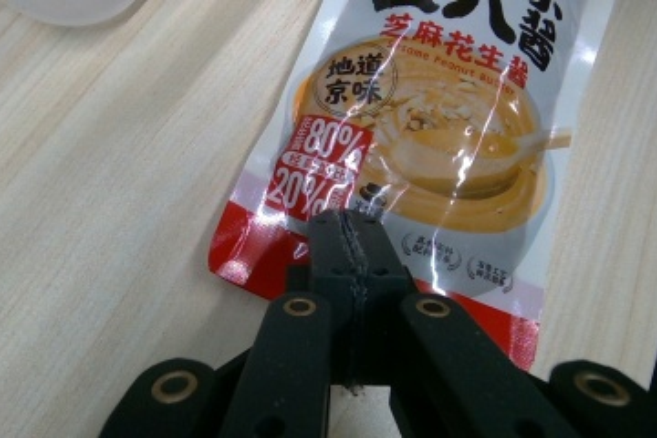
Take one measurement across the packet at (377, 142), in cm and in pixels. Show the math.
Real size: about 9.3 cm
Opposite edges: (270, 119), (559, 183)
Size in pixels = sqrt((559 - 270)^2 + (183 - 119)^2) = 296 px
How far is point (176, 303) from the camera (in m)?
0.107
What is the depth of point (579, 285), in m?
0.122
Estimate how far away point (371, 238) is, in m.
0.086
